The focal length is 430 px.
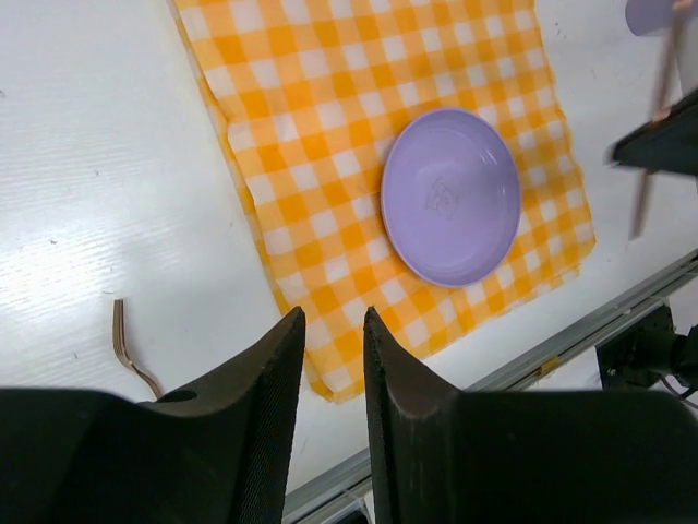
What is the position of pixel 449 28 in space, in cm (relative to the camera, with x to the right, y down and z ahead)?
(11.8, -27.7, 49.7)

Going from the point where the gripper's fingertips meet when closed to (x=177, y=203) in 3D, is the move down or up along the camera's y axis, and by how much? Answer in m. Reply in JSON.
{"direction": "up", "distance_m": 0.071}

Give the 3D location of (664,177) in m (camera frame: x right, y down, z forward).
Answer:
(0.532, -0.149, 0.714)

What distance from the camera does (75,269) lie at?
34.2 centimetres

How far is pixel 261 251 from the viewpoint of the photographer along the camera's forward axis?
40.7 cm

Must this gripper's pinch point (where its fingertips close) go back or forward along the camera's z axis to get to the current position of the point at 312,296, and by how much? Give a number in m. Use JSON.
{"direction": "forward", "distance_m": 0.270}

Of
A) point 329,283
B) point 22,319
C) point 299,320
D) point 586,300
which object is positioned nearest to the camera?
point 299,320

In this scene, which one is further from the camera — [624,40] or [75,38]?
[624,40]

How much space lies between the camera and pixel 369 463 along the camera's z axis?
46.7 centimetres

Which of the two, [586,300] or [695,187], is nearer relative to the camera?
[586,300]

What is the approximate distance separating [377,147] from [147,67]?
8.95 inches

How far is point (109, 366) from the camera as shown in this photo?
355 mm

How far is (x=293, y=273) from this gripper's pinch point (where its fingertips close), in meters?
0.267

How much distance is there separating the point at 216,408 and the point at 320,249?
0.358m

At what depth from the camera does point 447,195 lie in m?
0.501

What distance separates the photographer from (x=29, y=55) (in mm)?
325

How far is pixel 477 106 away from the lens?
1.700 ft

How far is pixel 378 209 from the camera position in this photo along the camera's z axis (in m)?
0.457

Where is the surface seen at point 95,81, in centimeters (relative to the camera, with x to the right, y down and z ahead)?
(-20.6, -15.0, 34.5)

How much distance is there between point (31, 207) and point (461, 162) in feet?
1.399

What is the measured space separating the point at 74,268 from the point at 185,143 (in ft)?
0.454

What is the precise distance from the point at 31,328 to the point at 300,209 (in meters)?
0.239

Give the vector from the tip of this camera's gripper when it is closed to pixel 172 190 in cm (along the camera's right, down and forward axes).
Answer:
(-14.8, -8.3, 22.4)

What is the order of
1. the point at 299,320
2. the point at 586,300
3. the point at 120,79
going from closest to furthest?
the point at 299,320 < the point at 120,79 < the point at 586,300

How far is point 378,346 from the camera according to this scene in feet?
0.351

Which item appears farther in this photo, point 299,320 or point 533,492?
point 299,320

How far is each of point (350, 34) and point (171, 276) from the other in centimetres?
30.1
